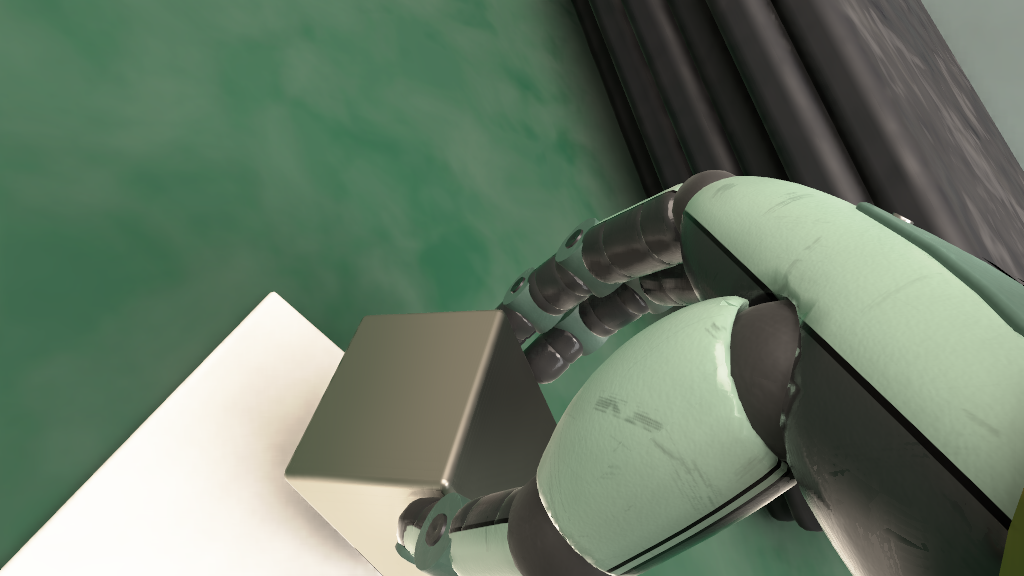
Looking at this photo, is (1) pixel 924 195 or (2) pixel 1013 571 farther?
(1) pixel 924 195

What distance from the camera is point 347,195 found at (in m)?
0.254

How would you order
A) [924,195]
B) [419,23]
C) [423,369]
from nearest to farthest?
1. [423,369]
2. [924,195]
3. [419,23]

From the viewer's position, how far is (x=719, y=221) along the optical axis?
9.8 centimetres

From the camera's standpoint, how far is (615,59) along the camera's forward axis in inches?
15.58

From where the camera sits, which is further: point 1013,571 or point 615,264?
point 615,264

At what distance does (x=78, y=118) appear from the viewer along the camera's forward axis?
0.198m

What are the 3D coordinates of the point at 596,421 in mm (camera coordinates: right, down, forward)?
(10, 17, 84)

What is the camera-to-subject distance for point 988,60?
45.89 inches

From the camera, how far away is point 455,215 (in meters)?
0.289

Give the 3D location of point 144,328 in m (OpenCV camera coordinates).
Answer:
(-0.101, 0.011, 0.185)

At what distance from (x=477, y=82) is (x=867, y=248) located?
292mm

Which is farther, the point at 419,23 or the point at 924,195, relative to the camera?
the point at 419,23

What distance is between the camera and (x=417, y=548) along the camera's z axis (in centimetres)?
12.0

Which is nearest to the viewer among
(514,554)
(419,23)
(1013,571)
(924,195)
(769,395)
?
(1013,571)

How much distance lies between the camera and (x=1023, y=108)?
112.8cm

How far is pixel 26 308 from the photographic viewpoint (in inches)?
6.64

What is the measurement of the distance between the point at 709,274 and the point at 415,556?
0.071 meters

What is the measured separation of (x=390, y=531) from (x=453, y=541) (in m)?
0.048

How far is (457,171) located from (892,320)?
25.2 cm

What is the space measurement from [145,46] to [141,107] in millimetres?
26

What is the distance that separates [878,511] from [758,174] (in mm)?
283

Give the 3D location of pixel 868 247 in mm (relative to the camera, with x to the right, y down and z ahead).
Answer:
(40, -5, 76)
